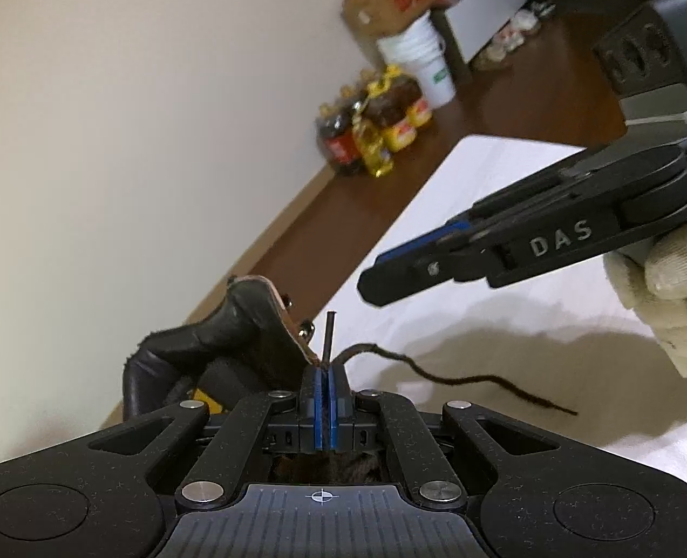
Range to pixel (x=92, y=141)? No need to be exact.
46 inches
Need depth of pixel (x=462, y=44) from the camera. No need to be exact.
72 inches
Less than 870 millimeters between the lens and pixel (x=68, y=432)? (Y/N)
N
